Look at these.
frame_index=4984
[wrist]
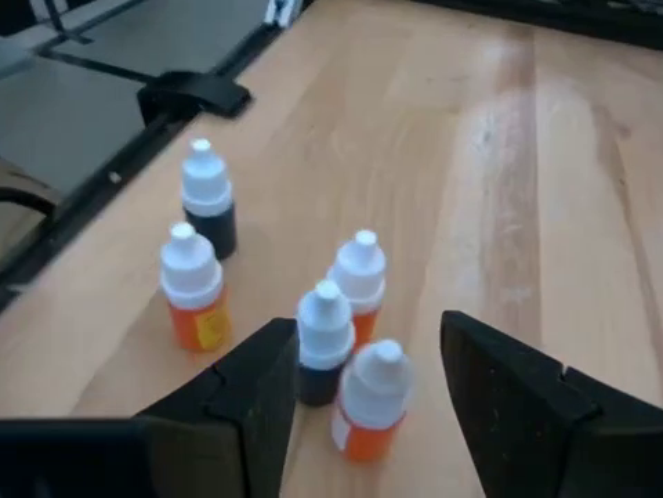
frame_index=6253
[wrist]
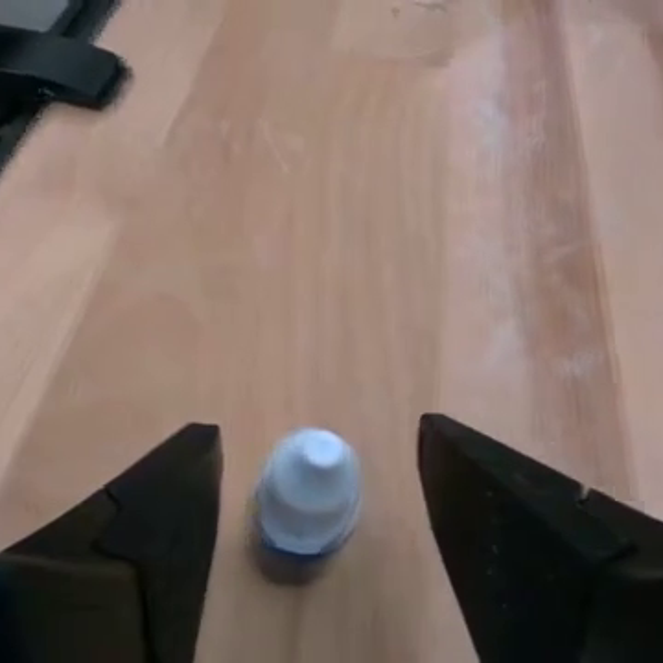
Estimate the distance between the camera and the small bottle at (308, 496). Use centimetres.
8.8 centimetres
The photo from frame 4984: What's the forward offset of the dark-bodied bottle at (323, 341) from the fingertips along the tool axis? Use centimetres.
0.8 centimetres
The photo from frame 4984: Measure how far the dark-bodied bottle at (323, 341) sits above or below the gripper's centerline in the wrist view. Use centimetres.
down 0.9 centimetres
